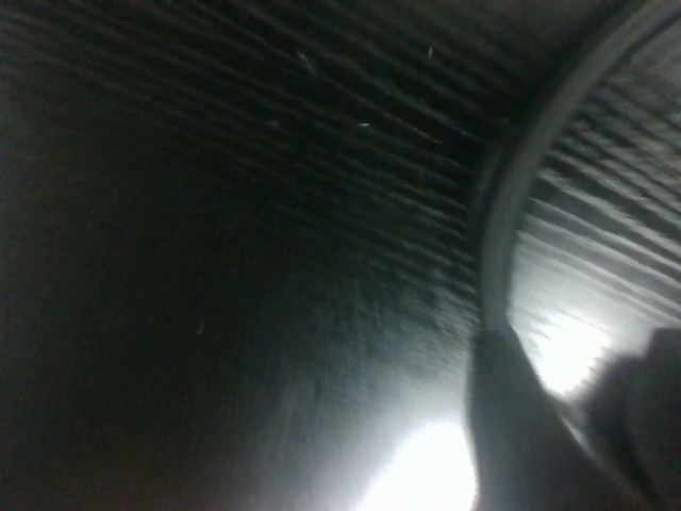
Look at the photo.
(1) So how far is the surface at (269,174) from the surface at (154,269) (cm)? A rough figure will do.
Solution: ~5 centimetres
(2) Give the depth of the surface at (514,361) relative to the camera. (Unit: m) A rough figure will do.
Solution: ~0.10 metres
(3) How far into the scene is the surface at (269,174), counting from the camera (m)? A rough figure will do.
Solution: ~0.20 metres
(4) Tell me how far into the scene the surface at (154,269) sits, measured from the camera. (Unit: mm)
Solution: ~218 millimetres
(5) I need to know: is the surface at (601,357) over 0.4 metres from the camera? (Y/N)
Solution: N
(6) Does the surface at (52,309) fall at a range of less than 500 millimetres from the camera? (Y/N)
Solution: Y
